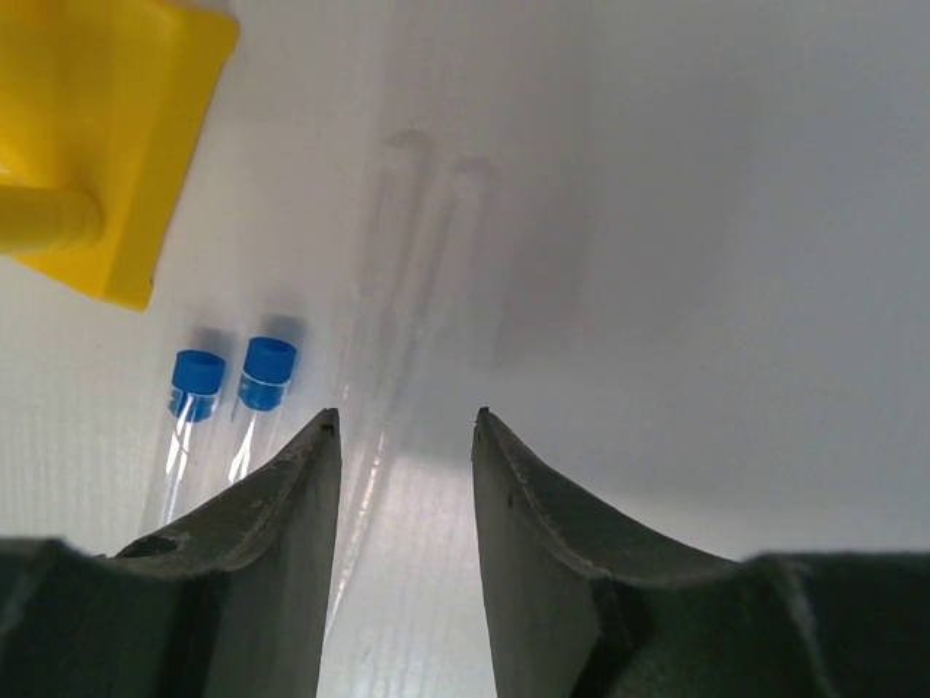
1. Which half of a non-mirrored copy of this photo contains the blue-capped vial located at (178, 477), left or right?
left
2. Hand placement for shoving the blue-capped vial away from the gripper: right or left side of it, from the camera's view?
right
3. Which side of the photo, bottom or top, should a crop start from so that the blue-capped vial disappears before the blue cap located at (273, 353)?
bottom
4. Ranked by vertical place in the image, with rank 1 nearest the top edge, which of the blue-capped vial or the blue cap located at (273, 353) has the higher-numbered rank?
the blue-capped vial
